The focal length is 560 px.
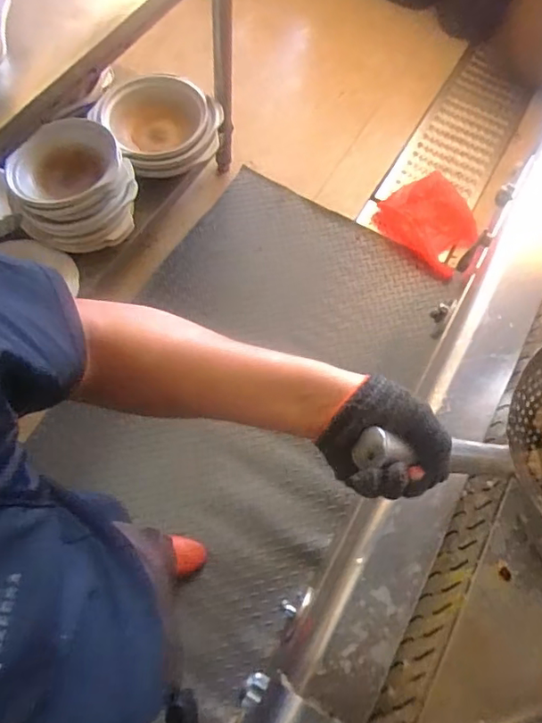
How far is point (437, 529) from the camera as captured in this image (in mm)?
589

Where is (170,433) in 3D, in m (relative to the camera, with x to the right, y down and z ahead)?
(-0.262, 0.186, 1.463)

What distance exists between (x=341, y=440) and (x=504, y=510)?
324mm

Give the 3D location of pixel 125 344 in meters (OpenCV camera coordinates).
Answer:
(-0.111, -0.014, 0.426)

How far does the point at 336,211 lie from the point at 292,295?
0.33 metres

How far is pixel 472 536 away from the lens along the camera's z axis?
64.2 centimetres

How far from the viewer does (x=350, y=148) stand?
185.4 cm

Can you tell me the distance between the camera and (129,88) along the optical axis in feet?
4.83

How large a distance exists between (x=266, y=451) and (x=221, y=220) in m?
0.75

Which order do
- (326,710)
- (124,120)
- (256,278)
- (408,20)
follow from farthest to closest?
(408,20) > (256,278) > (124,120) > (326,710)

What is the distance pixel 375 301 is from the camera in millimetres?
1647

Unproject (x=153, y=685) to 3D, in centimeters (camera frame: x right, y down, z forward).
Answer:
(-7.6, 20.8, 36.8)

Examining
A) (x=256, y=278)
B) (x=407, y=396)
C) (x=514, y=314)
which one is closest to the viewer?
(x=407, y=396)

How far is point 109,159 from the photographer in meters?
1.30

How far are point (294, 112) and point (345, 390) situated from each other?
65.42 inches

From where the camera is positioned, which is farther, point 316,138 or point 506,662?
point 316,138

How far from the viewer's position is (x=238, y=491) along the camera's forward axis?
1395 millimetres

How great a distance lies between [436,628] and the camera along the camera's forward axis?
0.60 meters

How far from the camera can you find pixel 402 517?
23.41 inches

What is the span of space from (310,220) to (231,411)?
1.36 meters

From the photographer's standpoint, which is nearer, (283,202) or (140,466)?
(140,466)

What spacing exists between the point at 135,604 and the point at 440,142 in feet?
6.25

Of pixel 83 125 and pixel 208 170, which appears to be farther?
pixel 208 170
